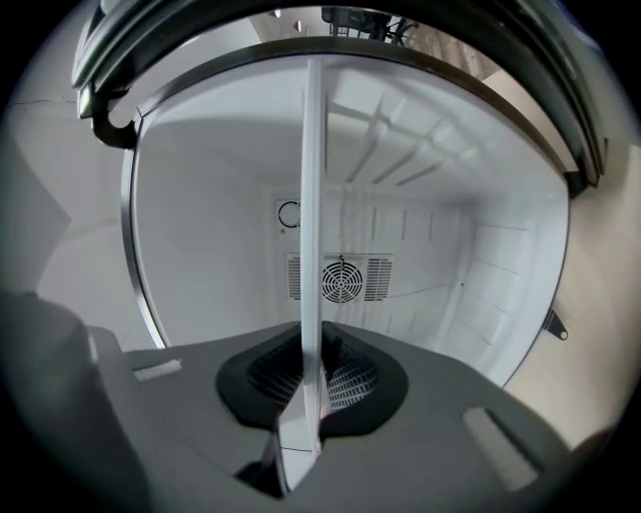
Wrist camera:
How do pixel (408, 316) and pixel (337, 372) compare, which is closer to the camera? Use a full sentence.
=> Looking at pixel (408, 316) and pixel (337, 372), what sits nearer the lens is pixel (337, 372).
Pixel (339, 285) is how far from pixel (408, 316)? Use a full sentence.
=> The 3D distance between pixel (408, 316) and pixel (339, 285) comes to 0.18 m.
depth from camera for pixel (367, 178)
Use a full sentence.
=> Pixel (367, 178) sits 0.20 m from the camera.
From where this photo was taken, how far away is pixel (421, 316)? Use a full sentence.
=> From the lens, pixel (421, 316) is about 0.30 m away.
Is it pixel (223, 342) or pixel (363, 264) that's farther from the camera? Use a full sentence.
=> Between pixel (223, 342) and pixel (363, 264), the one lying at greater depth is pixel (363, 264).
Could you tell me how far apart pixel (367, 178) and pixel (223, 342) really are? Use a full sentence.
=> Pixel (223, 342) lies at a distance from pixel (367, 178) of about 0.23 m.
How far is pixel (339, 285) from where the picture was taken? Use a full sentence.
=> From the lens, pixel (339, 285) is about 0.28 m away.
